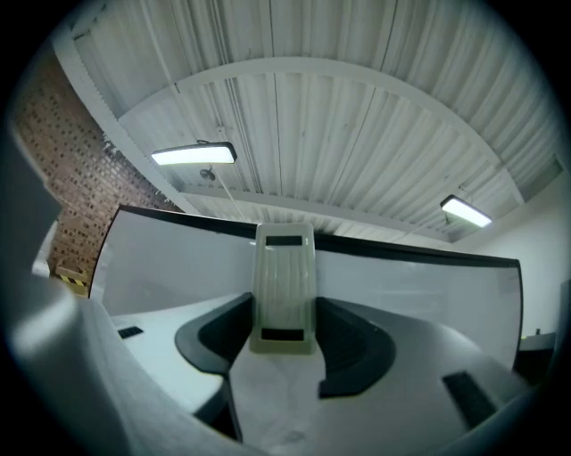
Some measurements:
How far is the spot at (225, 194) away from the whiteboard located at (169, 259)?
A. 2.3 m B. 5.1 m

A. 2.3 m

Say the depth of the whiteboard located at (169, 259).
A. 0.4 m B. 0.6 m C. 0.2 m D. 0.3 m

C. 0.2 m

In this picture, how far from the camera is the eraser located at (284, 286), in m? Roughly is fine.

0.1 m

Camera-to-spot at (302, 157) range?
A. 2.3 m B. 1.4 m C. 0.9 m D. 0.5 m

B. 1.4 m

